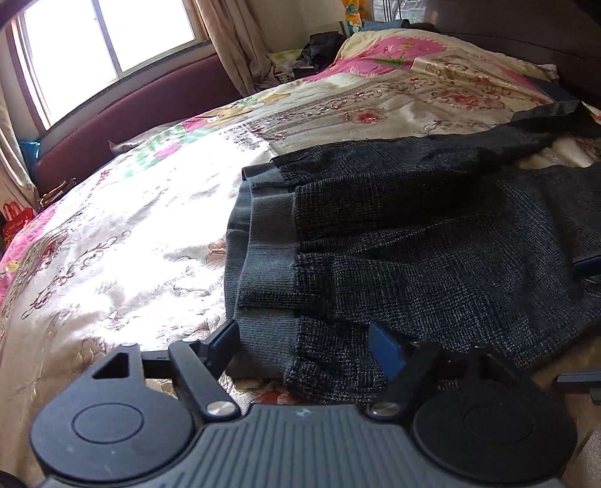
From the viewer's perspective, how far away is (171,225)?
0.884 feet

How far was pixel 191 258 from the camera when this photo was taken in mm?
218

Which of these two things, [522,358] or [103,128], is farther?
[103,128]

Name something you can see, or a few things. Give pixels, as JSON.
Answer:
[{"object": "window", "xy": [105, 49]}]

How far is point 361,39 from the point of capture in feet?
3.15

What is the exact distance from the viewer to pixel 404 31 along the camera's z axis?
70.7cm

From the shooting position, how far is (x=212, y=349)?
0.10 meters

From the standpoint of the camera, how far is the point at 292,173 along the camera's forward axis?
287 mm

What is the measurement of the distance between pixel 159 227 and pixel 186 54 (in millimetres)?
1925

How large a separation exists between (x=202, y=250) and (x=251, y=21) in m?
2.00

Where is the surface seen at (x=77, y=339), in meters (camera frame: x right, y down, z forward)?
(-0.179, 0.062, 0.164)

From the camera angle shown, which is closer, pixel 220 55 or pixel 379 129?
pixel 379 129

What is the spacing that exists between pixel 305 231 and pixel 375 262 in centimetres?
6.4

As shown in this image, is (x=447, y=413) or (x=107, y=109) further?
(x=107, y=109)

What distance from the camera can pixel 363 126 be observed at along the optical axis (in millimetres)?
425

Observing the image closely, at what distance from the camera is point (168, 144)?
61.5 cm

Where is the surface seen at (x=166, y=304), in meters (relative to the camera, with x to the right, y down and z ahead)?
(-0.097, 0.030, 0.183)

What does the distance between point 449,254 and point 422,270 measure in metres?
0.03
